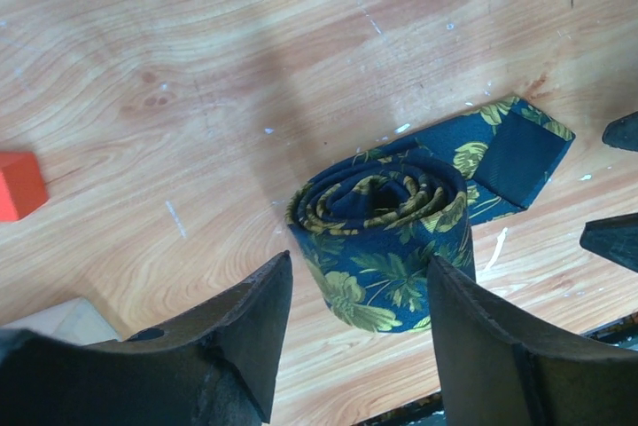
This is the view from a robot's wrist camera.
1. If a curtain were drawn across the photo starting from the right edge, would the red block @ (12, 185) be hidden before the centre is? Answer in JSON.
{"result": "no"}
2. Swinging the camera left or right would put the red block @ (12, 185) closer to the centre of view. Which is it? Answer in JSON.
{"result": "left"}
